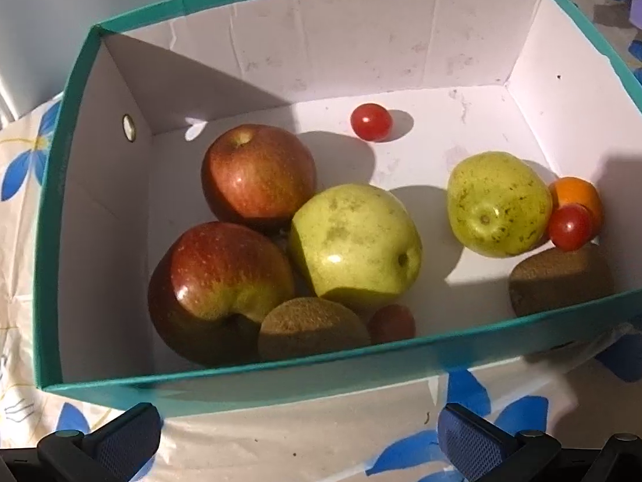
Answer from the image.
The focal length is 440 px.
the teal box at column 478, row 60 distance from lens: 261 millimetres
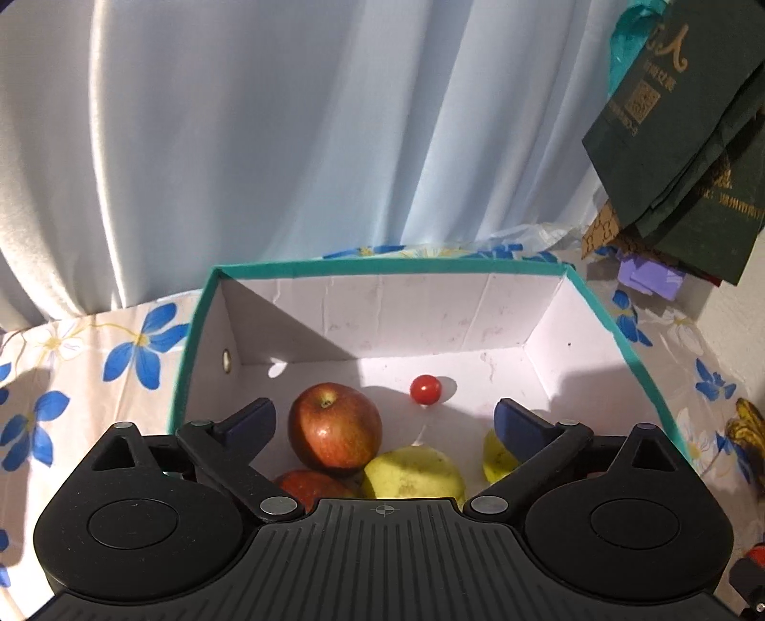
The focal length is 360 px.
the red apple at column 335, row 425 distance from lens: 207 millimetres
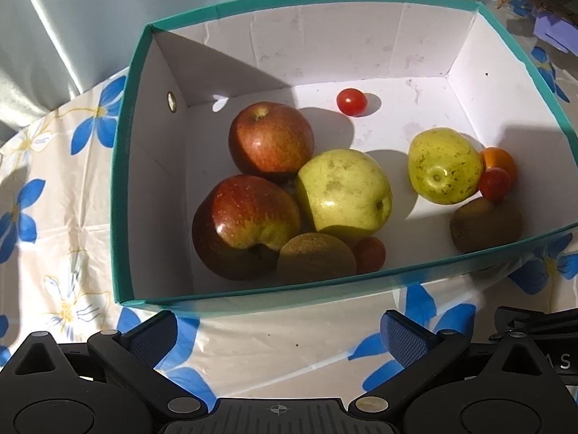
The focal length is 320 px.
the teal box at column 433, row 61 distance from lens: 256 millimetres
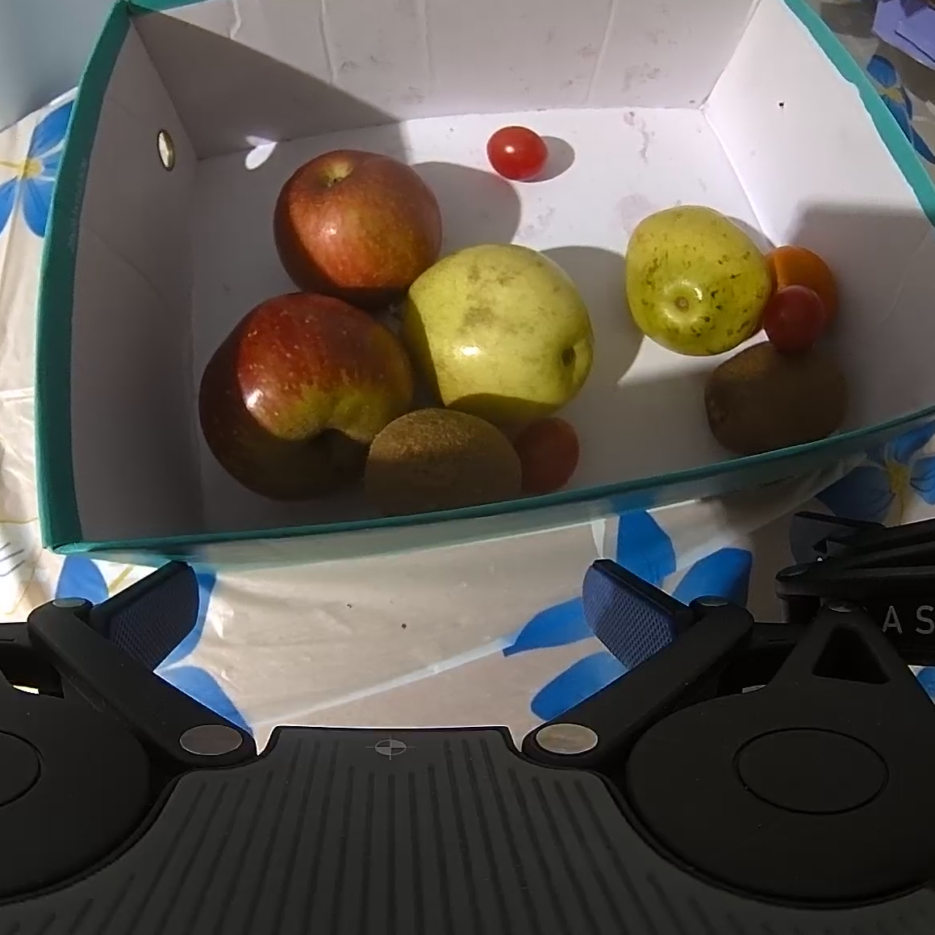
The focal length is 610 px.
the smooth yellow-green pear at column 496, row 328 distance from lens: 181 millimetres
